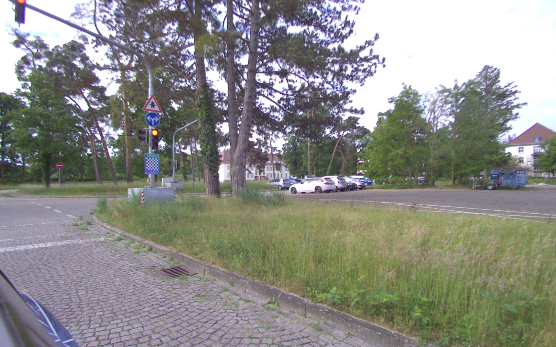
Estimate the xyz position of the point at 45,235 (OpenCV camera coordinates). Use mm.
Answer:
(-6575, 1758, 8324)

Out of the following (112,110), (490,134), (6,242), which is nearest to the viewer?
(6,242)

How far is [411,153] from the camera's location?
89.3ft

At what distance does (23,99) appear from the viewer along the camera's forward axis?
3192cm

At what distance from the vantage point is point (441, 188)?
27211 mm

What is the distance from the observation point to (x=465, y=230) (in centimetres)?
557

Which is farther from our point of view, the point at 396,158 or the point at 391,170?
the point at 396,158

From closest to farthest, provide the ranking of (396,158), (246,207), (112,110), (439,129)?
1. (246,207)
2. (439,129)
3. (396,158)
4. (112,110)

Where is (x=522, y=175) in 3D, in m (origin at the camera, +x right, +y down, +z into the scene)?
(21.55, 0.26, 25.01)

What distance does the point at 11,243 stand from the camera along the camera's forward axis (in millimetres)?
7154

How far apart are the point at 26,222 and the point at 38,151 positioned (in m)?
27.2

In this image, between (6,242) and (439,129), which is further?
(439,129)

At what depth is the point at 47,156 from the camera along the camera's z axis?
110 ft

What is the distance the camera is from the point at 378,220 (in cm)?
691

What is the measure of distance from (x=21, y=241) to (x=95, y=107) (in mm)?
35184

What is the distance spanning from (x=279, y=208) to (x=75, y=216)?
30.7 ft

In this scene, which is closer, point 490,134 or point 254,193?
point 254,193

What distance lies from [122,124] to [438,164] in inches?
1275

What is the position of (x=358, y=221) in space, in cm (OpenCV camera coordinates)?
(221, 125, 753)

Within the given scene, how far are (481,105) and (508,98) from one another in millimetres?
63333

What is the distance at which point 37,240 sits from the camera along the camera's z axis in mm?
7474

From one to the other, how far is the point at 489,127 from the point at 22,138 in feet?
146

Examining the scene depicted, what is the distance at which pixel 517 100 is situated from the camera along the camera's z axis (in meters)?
74.0
